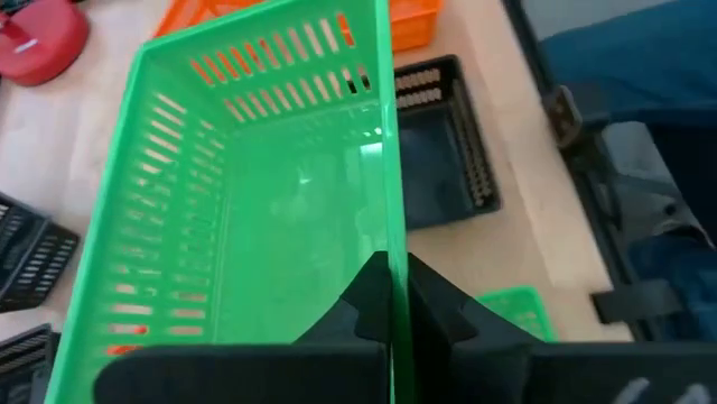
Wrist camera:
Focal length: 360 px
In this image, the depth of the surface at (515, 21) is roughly 38.8 centimetres.
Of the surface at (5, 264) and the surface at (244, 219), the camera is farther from the surface at (5, 264).
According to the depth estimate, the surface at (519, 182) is 32.9 centimetres from the camera.
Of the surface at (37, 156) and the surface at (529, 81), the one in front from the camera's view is the surface at (529, 81).
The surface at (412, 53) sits 40.3 centimetres from the camera.
